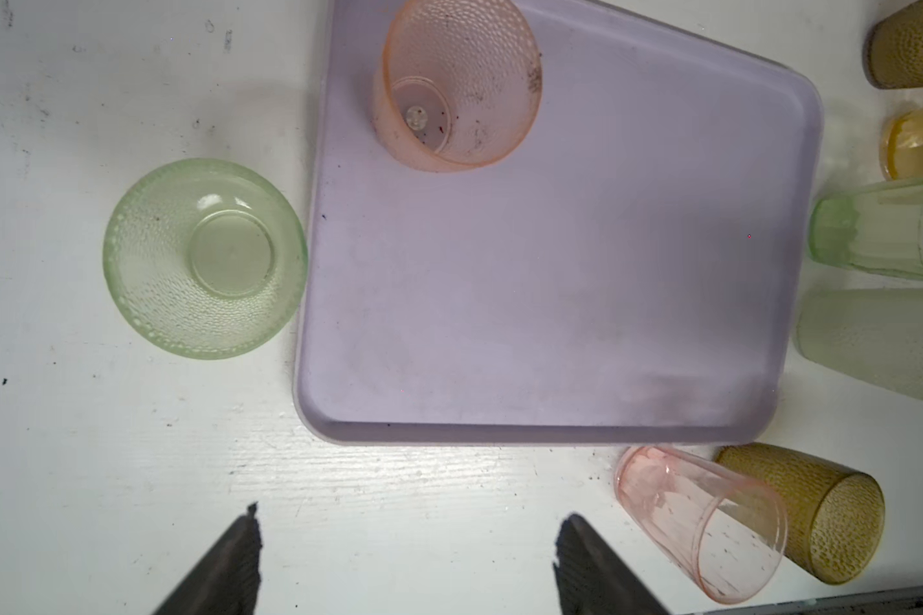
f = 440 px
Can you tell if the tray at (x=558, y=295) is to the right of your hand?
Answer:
yes
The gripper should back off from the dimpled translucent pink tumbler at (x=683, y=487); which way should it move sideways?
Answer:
left
